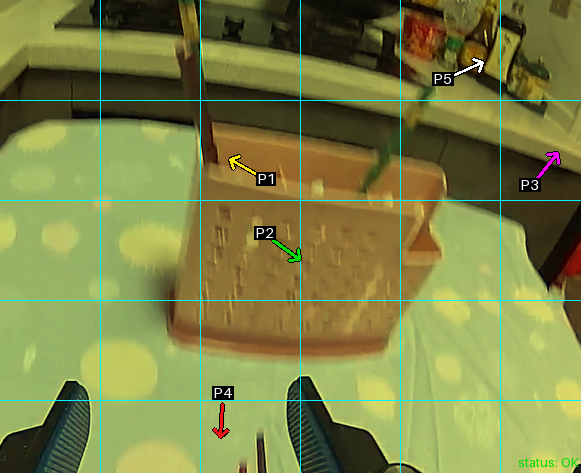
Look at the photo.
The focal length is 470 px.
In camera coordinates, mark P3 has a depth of 97cm.
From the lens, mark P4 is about 28cm away.
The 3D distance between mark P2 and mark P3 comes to 95cm.
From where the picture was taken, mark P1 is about 31cm away.
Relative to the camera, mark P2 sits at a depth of 30cm.
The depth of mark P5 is 119cm.
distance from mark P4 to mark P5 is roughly 125cm
